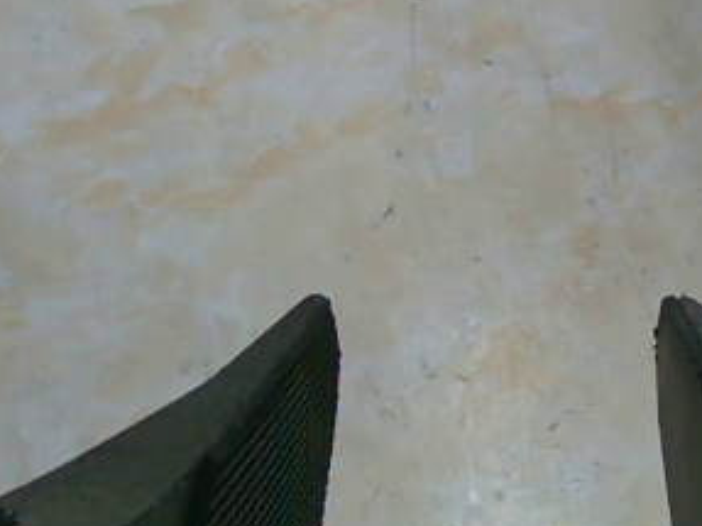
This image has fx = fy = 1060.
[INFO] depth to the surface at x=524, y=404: 35.0 cm
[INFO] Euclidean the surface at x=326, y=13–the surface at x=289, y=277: 8.9 cm
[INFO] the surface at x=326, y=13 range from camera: 35.2 cm
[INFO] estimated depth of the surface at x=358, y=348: 34.1 cm
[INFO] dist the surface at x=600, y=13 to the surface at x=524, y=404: 14.5 cm
